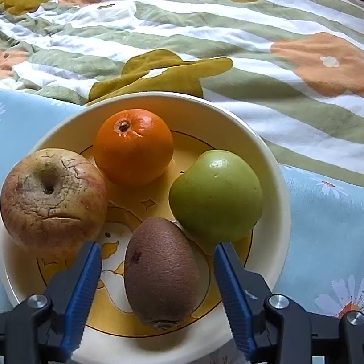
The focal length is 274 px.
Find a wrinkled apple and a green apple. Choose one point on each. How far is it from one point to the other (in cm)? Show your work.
Wrinkled apple: pixel (52, 197), depth ≈ 14.9 cm
Green apple: pixel (215, 194), depth ≈ 14.5 cm
Offset across the image ≈ 9.1 cm
Depth offset = 14.9 − 14.5 = 0.4 cm
Straight-line distance = √(offset across the image² + depth offset²) = √(9.1² + 0.4²) = 9.1 cm
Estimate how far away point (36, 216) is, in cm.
14.0
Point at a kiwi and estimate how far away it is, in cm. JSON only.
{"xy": [161, 273], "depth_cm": 13.0}
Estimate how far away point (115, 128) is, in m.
0.184
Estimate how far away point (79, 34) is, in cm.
73.8
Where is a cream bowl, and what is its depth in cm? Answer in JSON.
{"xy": [266, 161], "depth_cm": 16.7}
